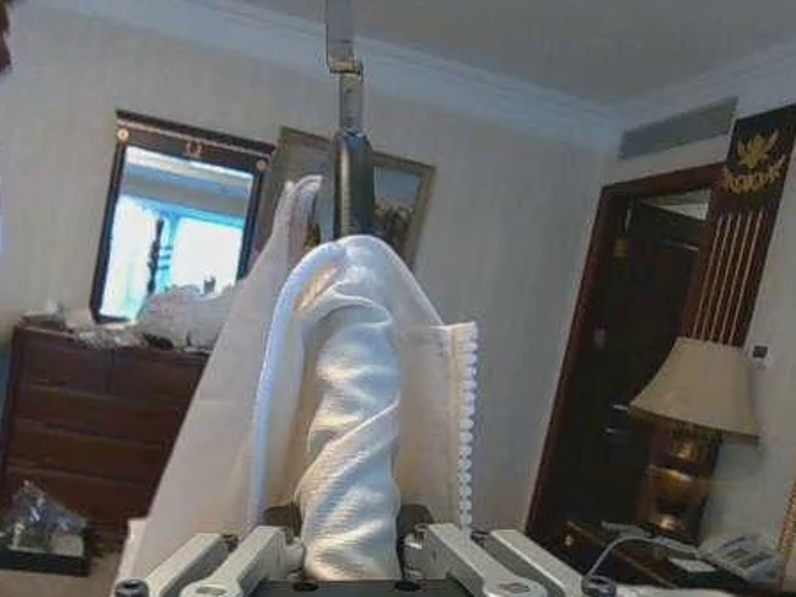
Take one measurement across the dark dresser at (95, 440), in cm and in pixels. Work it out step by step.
True span ≈ 71.7 cm
Opposite edges: (85, 515), (109, 349)
Apparent span = √((109 − 85)² + (515 − 349)²) = 168 px
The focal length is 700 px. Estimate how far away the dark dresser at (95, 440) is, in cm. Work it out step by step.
Distance = focal length × true span / apparent span = 700 × 71.7 / 168 = 298.8 cm
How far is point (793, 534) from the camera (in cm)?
234.4
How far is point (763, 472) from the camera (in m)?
2.500
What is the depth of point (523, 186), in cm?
371.0
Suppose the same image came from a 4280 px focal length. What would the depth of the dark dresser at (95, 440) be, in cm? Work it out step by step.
Distance = focal length × true span / apparent span = 4280 × 71.7 / 168 = 1826.6 cm
